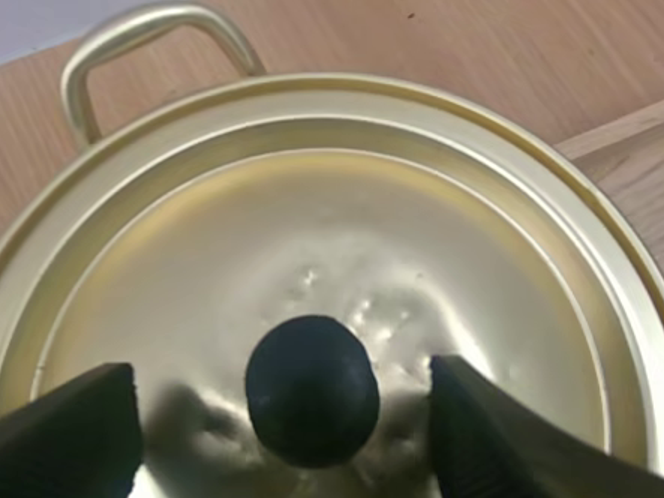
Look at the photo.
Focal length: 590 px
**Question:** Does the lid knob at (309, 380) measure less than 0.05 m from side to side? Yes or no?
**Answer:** Yes.

